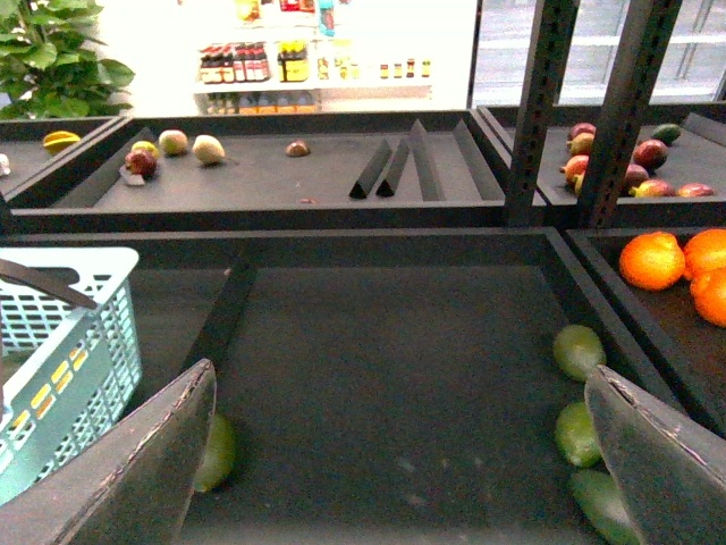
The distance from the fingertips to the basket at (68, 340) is 17.7 in.
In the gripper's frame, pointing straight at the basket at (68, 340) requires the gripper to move down.
